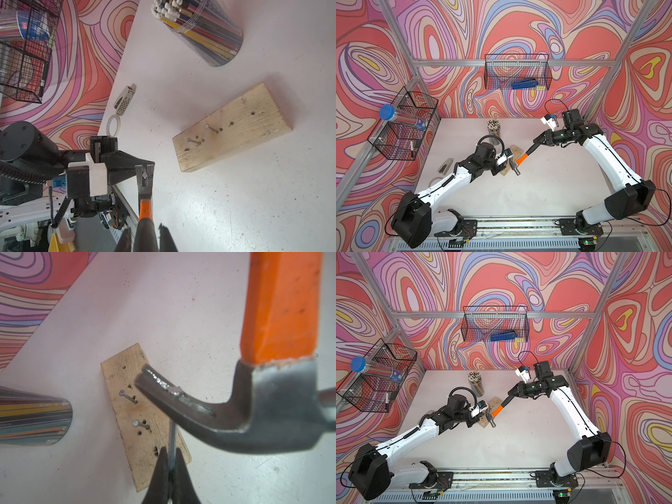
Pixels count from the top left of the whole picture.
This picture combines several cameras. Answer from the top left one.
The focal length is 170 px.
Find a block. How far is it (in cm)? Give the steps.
Pixel: (233, 128)
Edge pixels: (213, 112), (238, 152)
Span in the image = √((238 - 213)² + (152 - 112)²) = 47 px
True span ≈ 8.5 cm
Distance = focal length · true span / span in the image = 170 · 8.5 / 47 = 30.7 cm
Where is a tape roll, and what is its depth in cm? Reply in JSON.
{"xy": [113, 125], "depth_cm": 67.9}
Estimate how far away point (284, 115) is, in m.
0.284
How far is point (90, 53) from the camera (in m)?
0.665
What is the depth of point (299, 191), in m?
0.259
